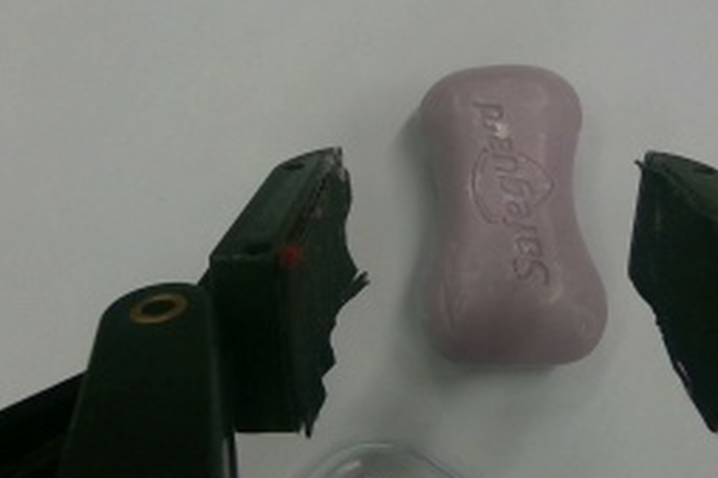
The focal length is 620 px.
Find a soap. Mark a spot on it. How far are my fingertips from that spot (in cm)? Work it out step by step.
Where the fingertips would meet: at (487, 219), depth ≈ 11.4 cm
Soap: at (513, 292), depth ≈ 15.9 cm
Ahead = object depth − fingertip depth = 15.9 − 11.4 = 4.5 cm
Right of the fingertips ≈ 1.0 cm
Down from the fingertips ≈ 2.2 cm
Total distance = √(ahead² + right² + down²) = √(4.5² + 1.0² + 2.2²) = 5.1 cm
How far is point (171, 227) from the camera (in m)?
0.21
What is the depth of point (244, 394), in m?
0.08
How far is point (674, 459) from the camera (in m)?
0.17
